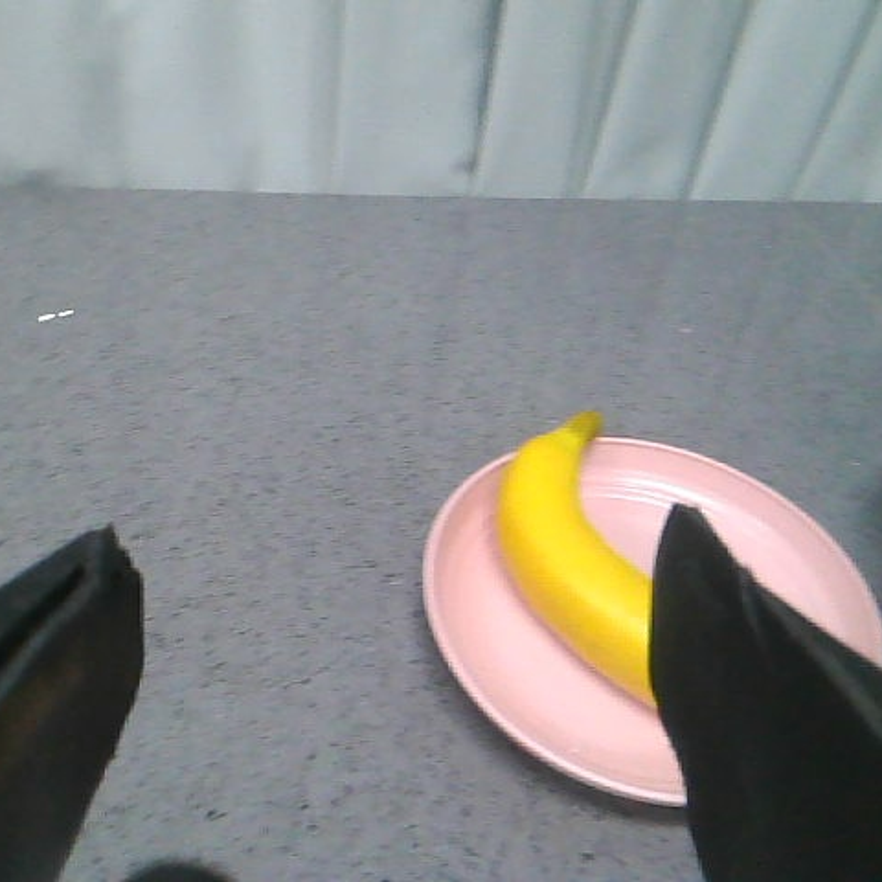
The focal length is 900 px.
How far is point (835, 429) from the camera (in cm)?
53.8
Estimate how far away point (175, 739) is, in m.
0.35
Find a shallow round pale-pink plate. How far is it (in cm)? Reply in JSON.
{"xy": [576, 721], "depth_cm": 36.4}
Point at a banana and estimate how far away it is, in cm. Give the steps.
Pixel: (585, 588)
Edge pixels: (519, 588), (623, 557)
Apparent span = √((623 − 519)² + (588 − 557)²) = 109 px
True span ≈ 4.7 cm
Distance = focal length × true span ÷ apparent span = 900 × 4.7 ÷ 109 = 38.8 cm
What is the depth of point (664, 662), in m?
0.11
